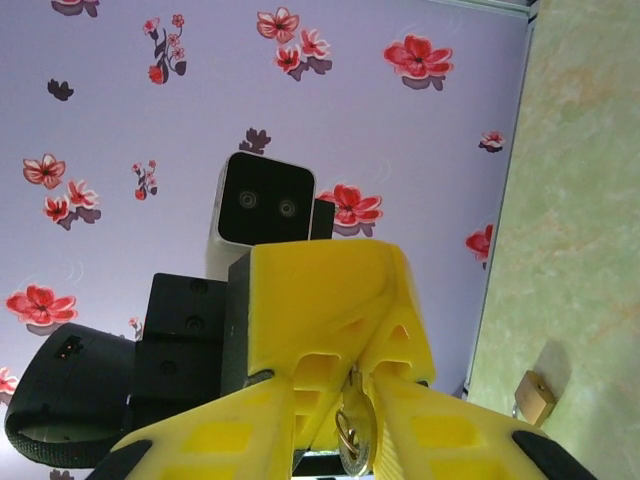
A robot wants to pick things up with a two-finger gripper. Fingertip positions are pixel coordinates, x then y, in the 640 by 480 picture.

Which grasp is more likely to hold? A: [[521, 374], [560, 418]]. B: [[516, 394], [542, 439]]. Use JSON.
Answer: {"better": "A", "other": "slips"}

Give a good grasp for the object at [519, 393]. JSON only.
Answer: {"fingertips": [[528, 422], [545, 377]]}

